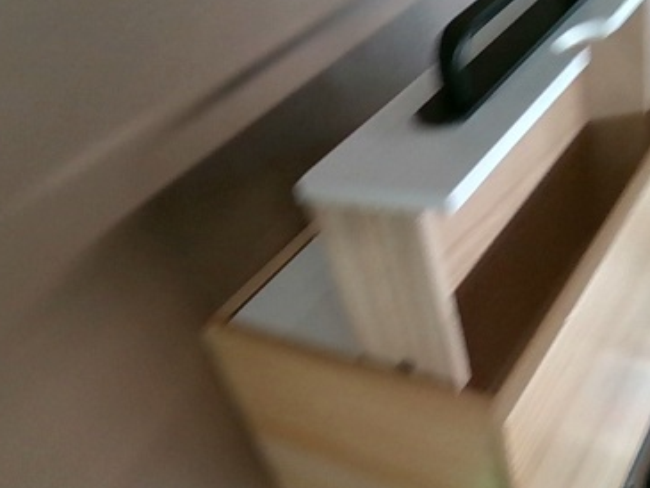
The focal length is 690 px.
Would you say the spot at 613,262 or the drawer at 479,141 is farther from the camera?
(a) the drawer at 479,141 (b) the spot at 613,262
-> b
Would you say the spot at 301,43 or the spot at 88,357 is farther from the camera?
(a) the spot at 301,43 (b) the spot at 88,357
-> a
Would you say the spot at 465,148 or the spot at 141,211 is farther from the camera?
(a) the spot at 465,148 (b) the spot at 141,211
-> b
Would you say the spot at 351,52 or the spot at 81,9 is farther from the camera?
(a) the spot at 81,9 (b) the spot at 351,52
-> b
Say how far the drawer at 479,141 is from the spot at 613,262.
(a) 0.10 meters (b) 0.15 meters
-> b
